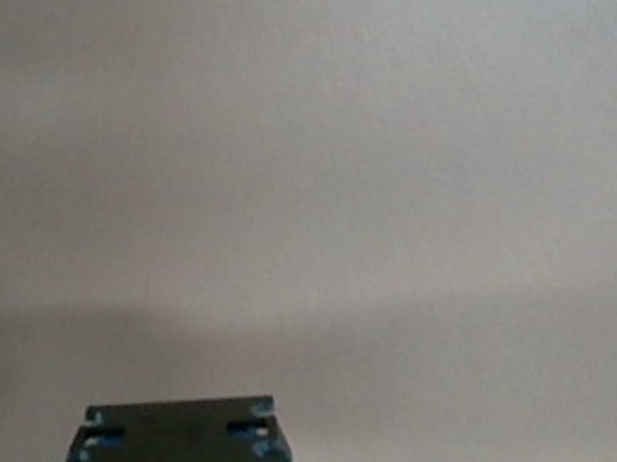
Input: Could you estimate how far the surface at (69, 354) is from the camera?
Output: 20.6 centimetres
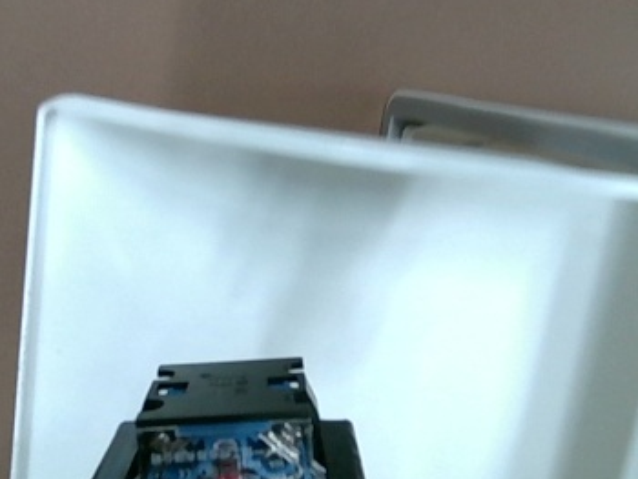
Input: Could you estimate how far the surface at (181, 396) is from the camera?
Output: 14.4 centimetres
